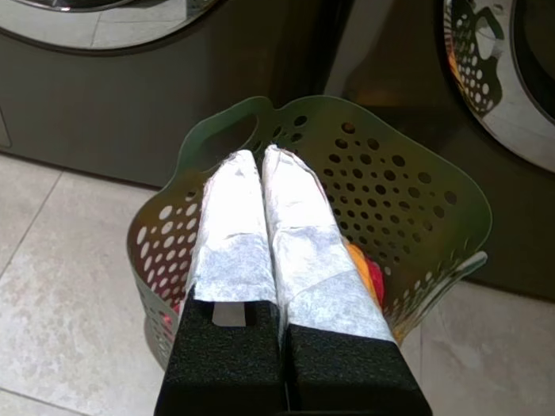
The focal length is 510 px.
Which is nearest the camera out of the surface at (x=545, y=301) and the surface at (x=91, y=410)?
A) the surface at (x=91, y=410)
B) the surface at (x=545, y=301)
Answer: A)
Is the basket at pixel (x=406, y=192) nearer the camera than the surface at (x=514, y=331), or is it the reverse?
A) the basket at pixel (x=406, y=192)
B) the surface at (x=514, y=331)
Answer: A)
Based on this photo, what's the distance between the surface at (x=91, y=410) and the basket at pixel (x=406, y=192)?
A) 0.12 m
B) 0.25 m
C) 0.52 m
Answer: C)
Measure how far the surface at (x=545, y=301) and the surface at (x=250, y=51) are from each other.
A) 0.68 m
B) 1.35 m
Answer: A)
